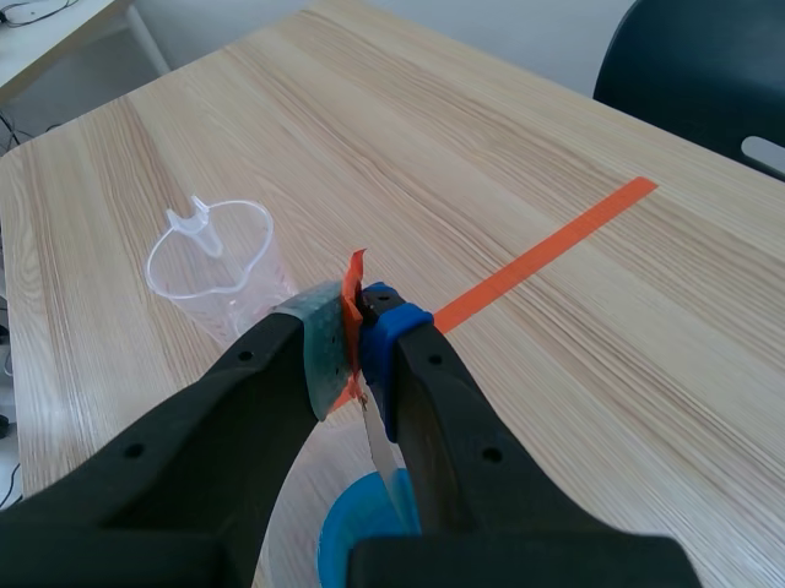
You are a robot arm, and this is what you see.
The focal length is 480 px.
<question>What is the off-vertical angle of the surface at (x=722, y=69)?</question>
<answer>~25 degrees</answer>
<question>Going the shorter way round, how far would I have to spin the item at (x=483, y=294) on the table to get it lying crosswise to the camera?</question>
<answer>~32 degrees</answer>
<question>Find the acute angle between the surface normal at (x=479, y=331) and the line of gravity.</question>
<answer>~0 degrees</answer>
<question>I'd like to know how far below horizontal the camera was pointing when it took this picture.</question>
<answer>~50 degrees</answer>
